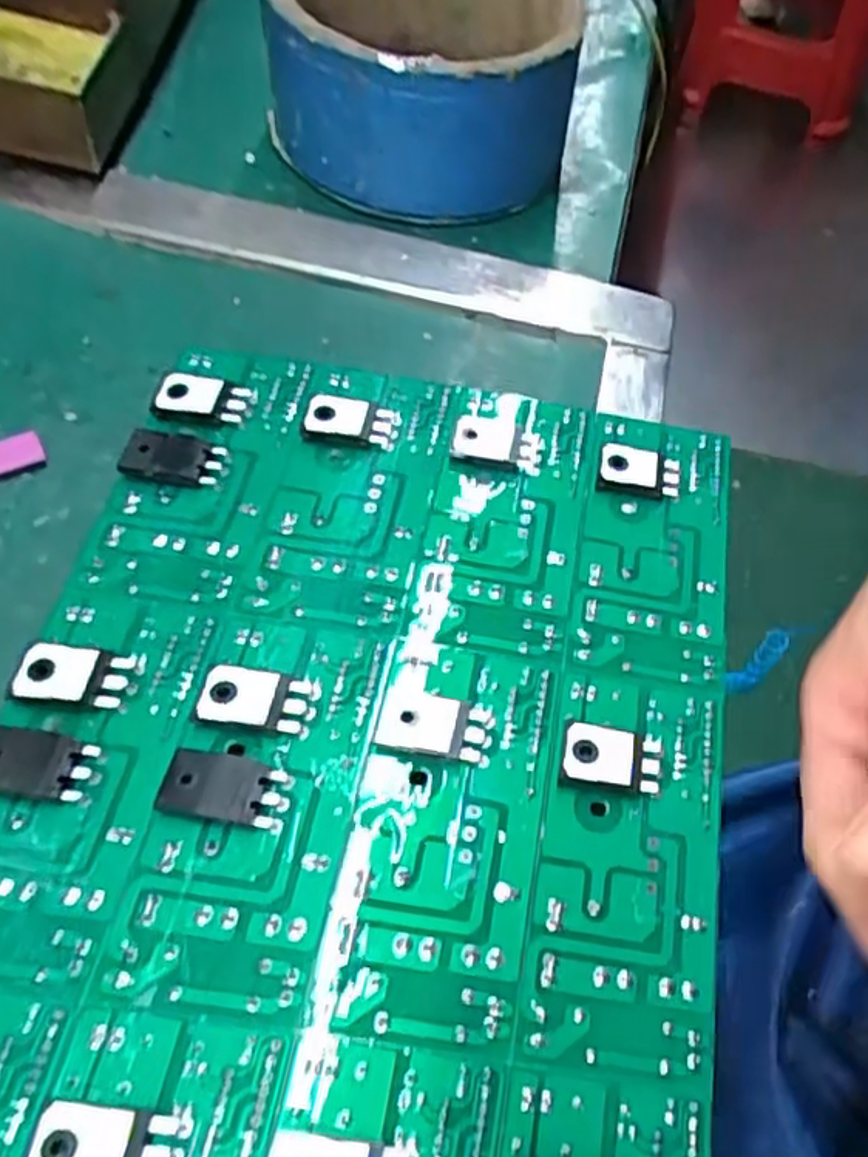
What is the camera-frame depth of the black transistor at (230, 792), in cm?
20.9
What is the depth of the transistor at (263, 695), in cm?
22.1
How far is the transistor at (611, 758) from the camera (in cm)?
22.6
